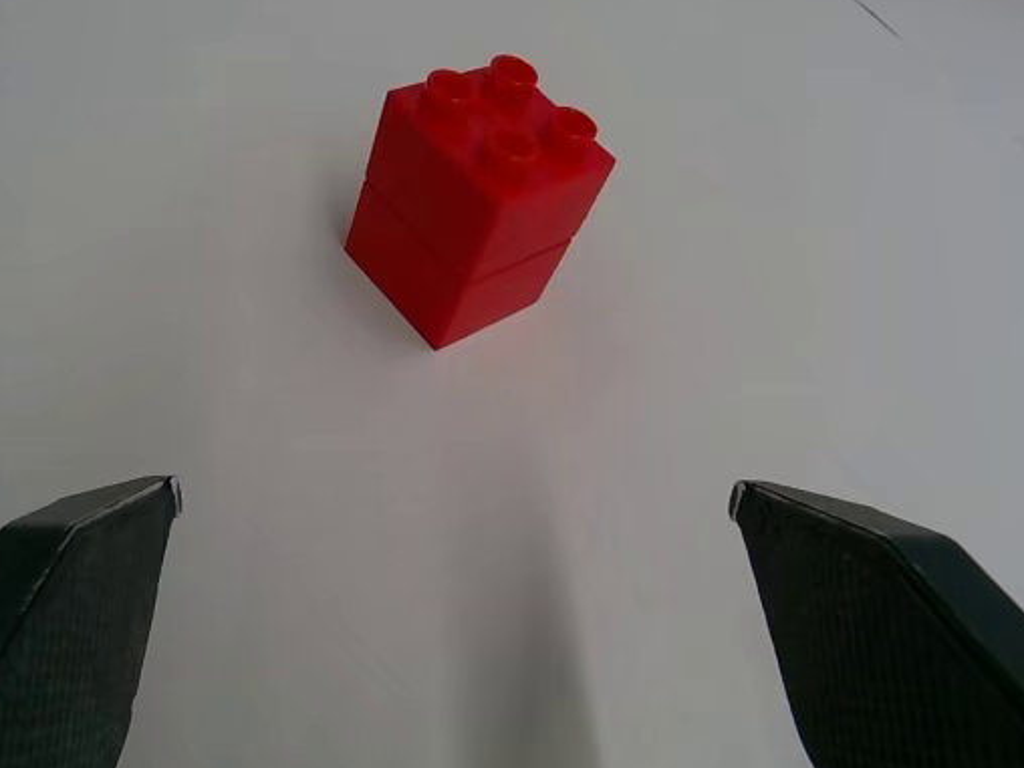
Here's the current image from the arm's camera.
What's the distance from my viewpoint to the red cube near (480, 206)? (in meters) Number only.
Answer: 0.137
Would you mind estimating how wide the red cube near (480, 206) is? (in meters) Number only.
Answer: 0.050
